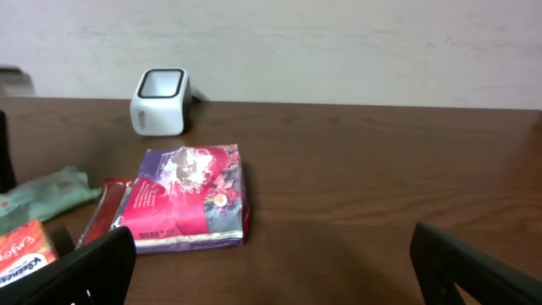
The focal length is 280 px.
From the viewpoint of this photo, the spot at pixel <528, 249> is 28.3cm away.
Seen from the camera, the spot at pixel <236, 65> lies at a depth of 57.0cm.
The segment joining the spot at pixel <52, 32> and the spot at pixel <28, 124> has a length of 19.1cm.
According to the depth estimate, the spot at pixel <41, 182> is 31.4cm from the camera.
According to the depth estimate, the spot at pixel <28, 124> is 52.6cm from the camera.
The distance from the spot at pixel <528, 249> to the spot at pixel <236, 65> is 52.3cm.
